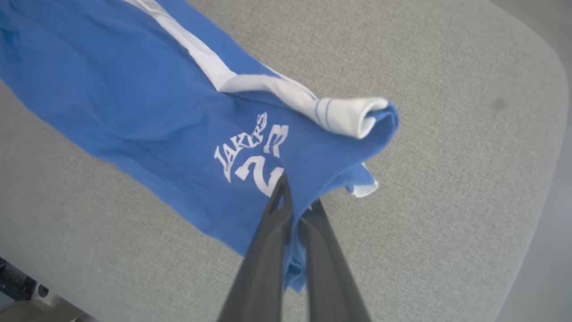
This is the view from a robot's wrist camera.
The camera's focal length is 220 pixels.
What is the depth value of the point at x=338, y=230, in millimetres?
190

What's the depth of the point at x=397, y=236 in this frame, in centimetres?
19

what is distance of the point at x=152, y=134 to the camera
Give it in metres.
0.17

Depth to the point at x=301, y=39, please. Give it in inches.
8

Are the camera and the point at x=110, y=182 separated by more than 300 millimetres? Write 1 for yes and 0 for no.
0

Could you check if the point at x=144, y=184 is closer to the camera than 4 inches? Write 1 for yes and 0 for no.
0

